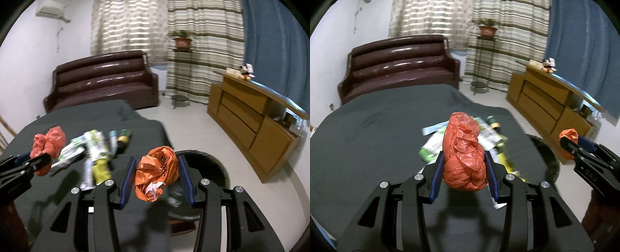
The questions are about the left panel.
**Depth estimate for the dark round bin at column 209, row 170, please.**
Its depth is about 360 mm.

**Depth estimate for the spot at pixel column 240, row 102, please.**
Its depth is about 938 mm.

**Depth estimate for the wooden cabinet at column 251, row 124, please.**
Its depth is about 816 mm.

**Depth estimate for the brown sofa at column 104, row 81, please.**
Its depth is about 1790 mm.

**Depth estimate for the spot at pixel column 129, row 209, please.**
Its depth is about 151 mm.

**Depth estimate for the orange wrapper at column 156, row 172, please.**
Its depth is about 100 mm.

